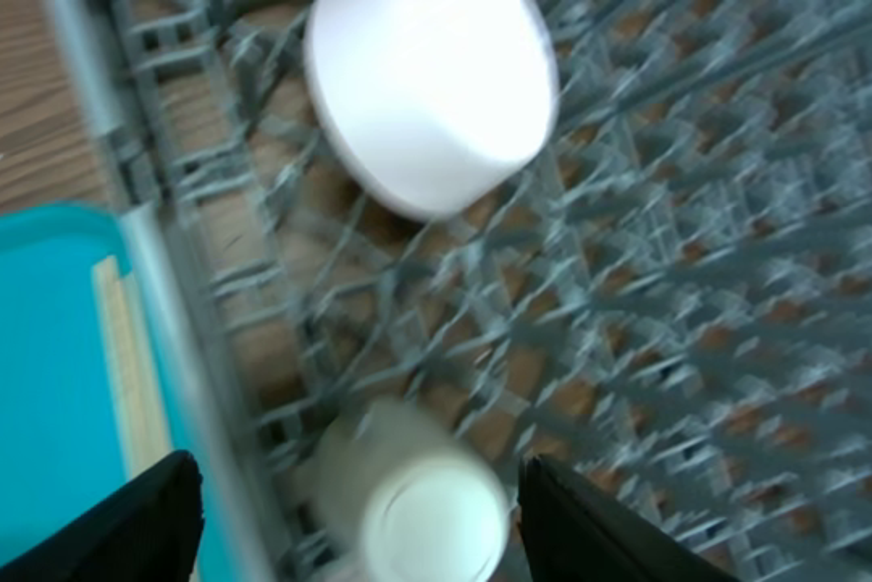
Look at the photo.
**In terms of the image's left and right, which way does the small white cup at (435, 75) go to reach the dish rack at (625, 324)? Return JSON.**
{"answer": "right"}

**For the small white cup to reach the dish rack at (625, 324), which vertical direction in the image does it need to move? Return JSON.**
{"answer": "down"}

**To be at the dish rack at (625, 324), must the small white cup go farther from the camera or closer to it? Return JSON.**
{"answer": "farther"}

